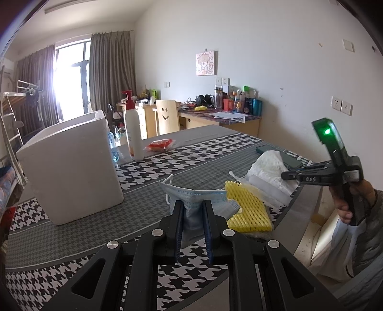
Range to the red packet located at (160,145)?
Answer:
~17.9 inches.
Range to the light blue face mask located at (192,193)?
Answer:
~4.3 inches.
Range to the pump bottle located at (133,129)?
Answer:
~14.2 inches.
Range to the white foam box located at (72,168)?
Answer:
~6.7 inches.
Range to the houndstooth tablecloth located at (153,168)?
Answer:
~14.8 inches.
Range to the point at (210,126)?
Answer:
~29.0 inches.
